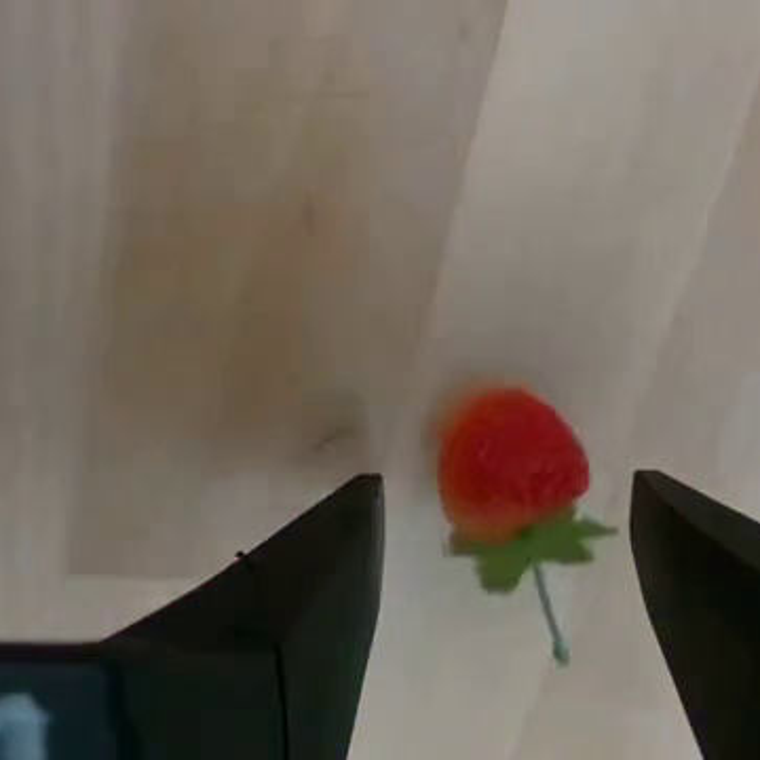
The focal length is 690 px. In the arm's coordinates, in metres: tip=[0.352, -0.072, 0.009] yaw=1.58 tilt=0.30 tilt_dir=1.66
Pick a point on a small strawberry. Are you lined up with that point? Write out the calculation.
Small strawberry: at (514, 461)
Where the gripper would land: (495, 487)
Gap right in the image ≈ 0.004 m
Gap up in the image ≈ 0.004 m
Image right, in the arm's axes = (cos(yaw), sin(yaw)) = (cos(1.58), sin(1.58)) = (-0.009, 1.000)
Image up, in the arm's axes = (-sin(yaw), cos(yaw)) = (-1.000, -0.009)
Move = gap right × image right + gap up × image up = 0.004 × (-0.009, 1.000) + 0.004 × (-1.000, -0.009) = (-0.004, 0.004) m
Goal = tip + move = (0.352, -0.072) + (-0.004, 0.004) = (0.348, -0.068) m
Distance to move = √((-0.004)² + 0.004²) = 0.006 m
Lined up (within 0.02 m)? 0.006 < 0.02, so yes
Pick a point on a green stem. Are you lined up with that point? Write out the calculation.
Green stem: at (537, 571)
Where the gripper would land: (495, 487)
Gap right in the image ≈ 0.015 m
Gap up in the image ≈ -0.028 m
Image right, in the arm's axes = (cos(yaw), sin(yaw)) = (cos(1.58), sin(1.58)) = (-0.009, 1.000)
Image up, in the arm's axes = (-sin(yaw), cos(yaw)) = (-1.000, -0.009)
Move = gap right × image right + gap up × image up = 0.015 × (-0.009, 1.000) + (-0.028) × (-1.000, -0.009) = (0.028, 0.015) m
Goal = tip + move = (0.352, -0.072) + (0.028, 0.015) = (0.380, -0.057) m
Distance to move = √(0.028² + 0.015²) = 0.032 m
Lined up (within 0.02 m)? 0.032 ≥ 0.02, so no
